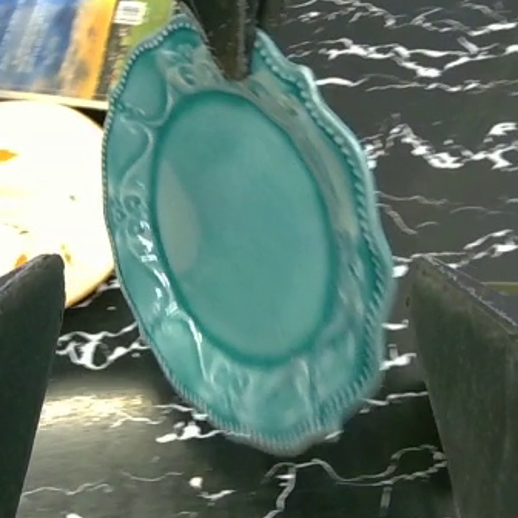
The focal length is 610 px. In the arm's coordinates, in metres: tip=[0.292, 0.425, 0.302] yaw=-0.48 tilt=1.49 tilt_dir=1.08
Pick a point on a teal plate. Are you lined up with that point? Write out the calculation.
Teal plate: at (253, 259)
Where the gripper would land if lowered straight down: (190, 479)
Offset right in the picture ~ 0.017 m
Offset up in the picture ~ 0.052 m
Picture right, in the arm's axes = (cos(yaw), sin(yaw)) = (cos(-0.48), sin(-0.48)) = (0.887, -0.462)
Picture up, in the arm's axes = (-sin(yaw), cos(yaw)) = (0.462, 0.887)
Move = offset right * picture right + offset up * picture up = 0.017 * (0.887, -0.462) + 0.052 * (0.462, 0.887) = (0.039, 0.038) m
Target = tip + move = (0.292, 0.425) + (0.039, 0.038) = (0.331, 0.463) m
Distance to move = sqrt(0.039**2 + 0.038**2) = 0.054 m
Lined up (within 0.02 m)? 0.054 >= 0.02, so no
